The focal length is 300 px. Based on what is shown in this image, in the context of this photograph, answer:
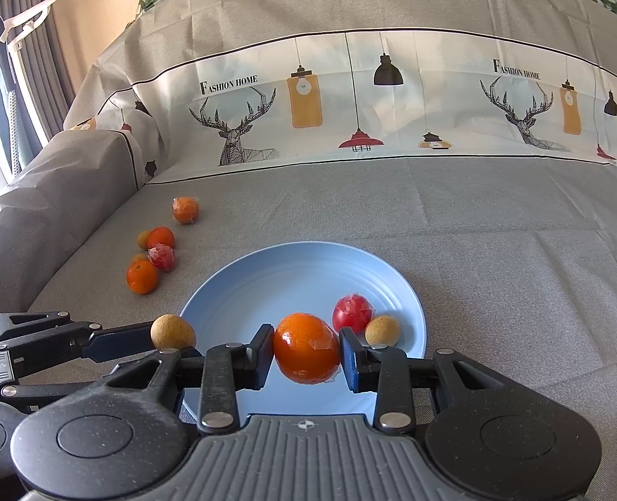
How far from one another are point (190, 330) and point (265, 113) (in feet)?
1.687

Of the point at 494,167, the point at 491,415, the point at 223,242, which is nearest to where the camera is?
the point at 491,415

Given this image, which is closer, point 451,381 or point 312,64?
point 451,381

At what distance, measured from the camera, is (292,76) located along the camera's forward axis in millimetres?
520

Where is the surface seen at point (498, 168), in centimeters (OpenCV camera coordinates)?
(30.2, -13.4, 39.8)

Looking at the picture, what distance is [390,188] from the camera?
392 millimetres

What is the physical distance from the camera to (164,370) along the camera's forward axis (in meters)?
0.076

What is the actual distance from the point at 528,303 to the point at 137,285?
395 mm

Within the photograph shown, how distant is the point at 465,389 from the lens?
62 mm

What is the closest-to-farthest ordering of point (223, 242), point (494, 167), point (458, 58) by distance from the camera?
point (223, 242)
point (494, 167)
point (458, 58)

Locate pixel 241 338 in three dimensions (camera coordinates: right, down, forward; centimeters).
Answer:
(-5.6, 7.3, 24.1)

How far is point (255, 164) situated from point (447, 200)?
33.0 centimetres

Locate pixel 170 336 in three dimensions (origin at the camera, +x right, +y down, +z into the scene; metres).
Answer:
(-0.077, 0.047, 0.151)

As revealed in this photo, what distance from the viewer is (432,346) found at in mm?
209

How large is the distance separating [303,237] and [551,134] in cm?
58.6

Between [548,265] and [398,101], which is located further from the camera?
[398,101]

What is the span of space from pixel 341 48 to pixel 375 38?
7.1 cm

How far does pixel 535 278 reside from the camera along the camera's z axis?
235 millimetres

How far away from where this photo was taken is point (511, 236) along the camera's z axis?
0.285m

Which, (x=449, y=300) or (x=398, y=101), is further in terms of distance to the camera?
(x=398, y=101)

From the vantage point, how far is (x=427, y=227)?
1.043ft

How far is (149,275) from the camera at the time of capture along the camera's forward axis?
30.0cm

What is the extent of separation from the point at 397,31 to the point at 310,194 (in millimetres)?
384
